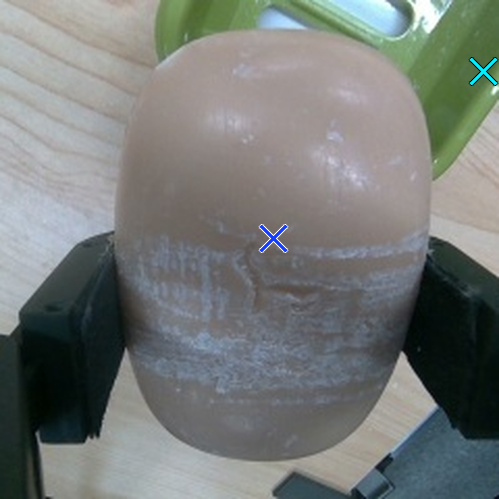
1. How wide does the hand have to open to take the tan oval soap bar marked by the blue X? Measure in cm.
5.4 cm.
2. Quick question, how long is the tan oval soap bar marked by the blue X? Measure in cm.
7.6 cm.
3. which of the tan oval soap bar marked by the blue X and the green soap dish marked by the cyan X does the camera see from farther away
The green soap dish.
